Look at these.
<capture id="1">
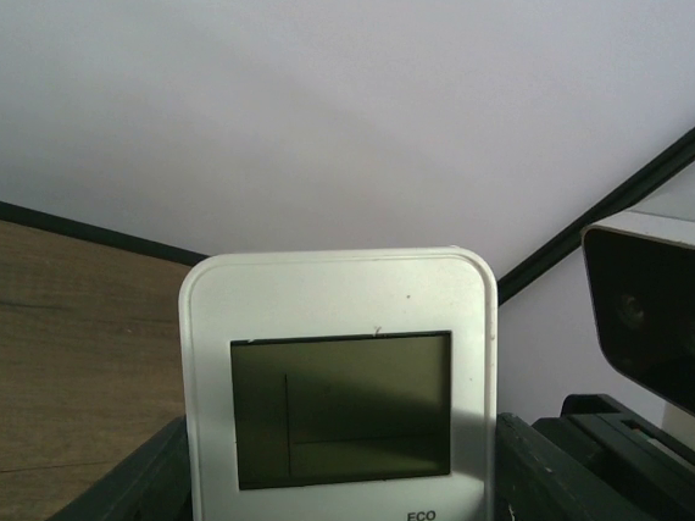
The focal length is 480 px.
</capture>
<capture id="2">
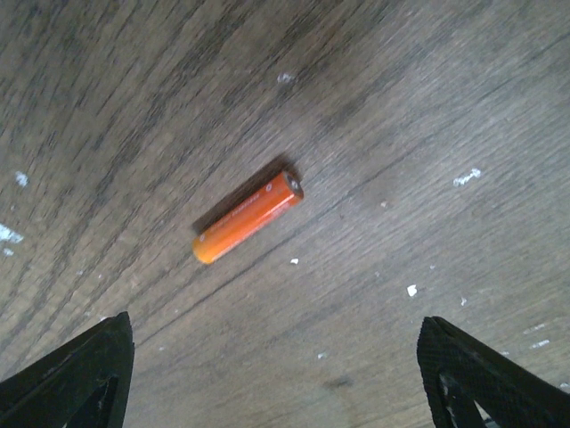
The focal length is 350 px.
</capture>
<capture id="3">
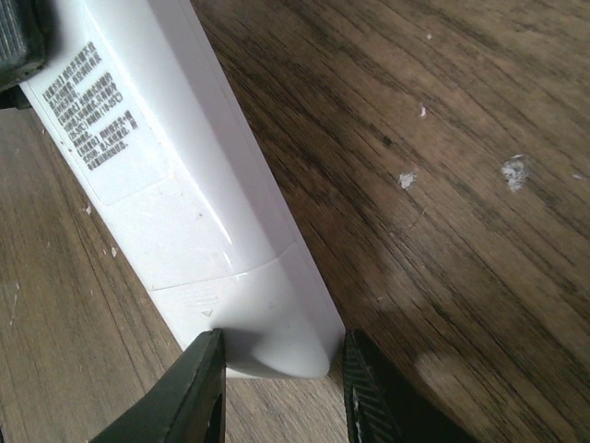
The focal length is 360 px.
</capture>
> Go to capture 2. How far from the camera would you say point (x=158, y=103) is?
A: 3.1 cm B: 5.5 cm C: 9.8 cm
C
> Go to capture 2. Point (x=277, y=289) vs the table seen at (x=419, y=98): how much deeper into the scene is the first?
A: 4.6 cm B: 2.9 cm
A
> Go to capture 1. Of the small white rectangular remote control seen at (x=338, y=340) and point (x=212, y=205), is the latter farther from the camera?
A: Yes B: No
A
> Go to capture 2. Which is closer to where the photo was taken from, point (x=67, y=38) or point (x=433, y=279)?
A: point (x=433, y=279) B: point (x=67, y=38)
B
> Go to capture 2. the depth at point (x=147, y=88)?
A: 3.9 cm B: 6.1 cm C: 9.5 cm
C
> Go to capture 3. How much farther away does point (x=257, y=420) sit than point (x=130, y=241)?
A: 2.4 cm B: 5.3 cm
A
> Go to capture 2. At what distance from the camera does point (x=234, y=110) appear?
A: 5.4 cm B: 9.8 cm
B
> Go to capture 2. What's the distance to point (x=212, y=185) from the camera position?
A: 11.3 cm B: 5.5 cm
A
